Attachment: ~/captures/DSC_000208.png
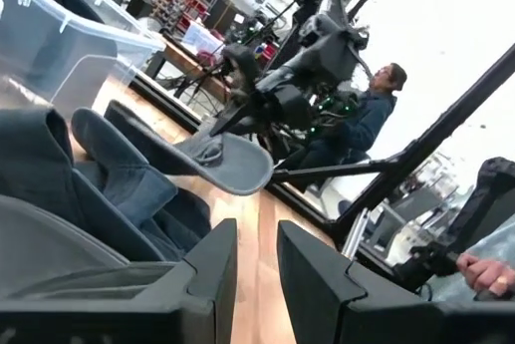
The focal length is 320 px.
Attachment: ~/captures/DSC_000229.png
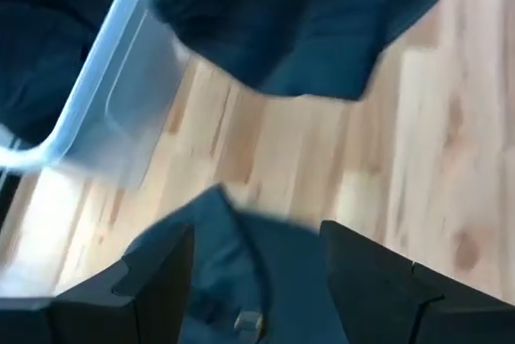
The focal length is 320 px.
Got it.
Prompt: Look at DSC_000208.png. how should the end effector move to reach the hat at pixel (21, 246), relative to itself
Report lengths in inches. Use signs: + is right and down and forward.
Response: (-5.8, +2.2, +3.2)

